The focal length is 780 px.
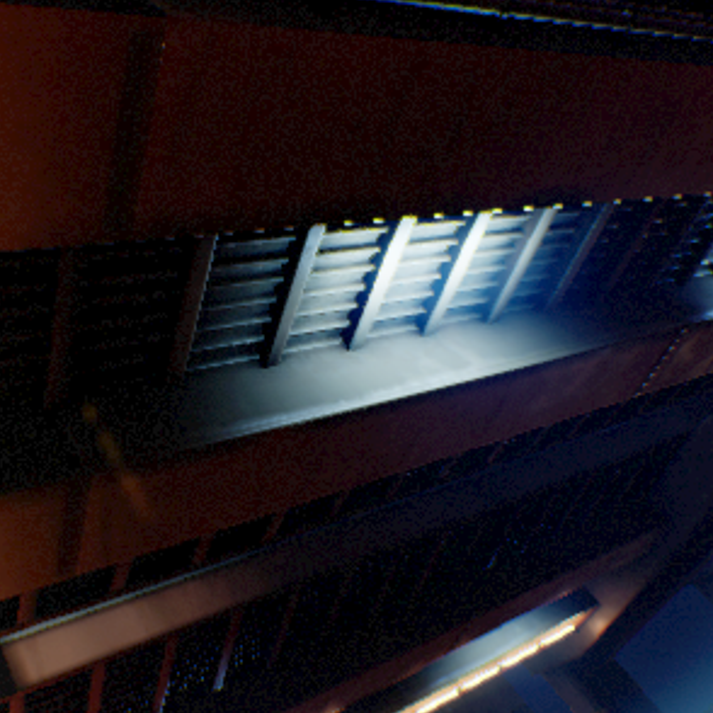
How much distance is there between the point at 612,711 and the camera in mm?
36224

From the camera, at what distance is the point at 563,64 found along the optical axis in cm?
986

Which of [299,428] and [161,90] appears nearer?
[161,90]

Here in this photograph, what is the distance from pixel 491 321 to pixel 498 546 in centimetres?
1244

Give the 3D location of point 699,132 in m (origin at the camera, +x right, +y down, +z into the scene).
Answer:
(5.15, -3.42, 12.98)

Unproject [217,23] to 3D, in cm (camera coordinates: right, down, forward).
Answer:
(-122, -282, 663)

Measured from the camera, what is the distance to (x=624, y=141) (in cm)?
1183

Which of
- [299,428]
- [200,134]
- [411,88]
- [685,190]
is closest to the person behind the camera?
[200,134]

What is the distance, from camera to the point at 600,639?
36.2 meters

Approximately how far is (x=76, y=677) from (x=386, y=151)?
1308cm

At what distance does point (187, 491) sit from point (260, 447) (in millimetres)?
1226

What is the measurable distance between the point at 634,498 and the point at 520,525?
289 inches

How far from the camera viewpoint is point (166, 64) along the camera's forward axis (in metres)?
6.54

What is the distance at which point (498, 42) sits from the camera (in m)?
9.16

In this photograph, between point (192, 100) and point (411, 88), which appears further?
point (411, 88)

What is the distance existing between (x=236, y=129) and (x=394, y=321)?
7.17m

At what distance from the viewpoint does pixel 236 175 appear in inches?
306

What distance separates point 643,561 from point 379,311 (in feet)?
77.9

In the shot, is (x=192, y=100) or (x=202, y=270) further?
(x=202, y=270)

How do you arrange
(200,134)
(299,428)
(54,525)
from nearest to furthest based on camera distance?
(200,134), (54,525), (299,428)

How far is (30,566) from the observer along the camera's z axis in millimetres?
9621

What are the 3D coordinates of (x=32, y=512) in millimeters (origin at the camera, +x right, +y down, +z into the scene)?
(-4001, 1924, 9004)

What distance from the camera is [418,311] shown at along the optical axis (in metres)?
14.2
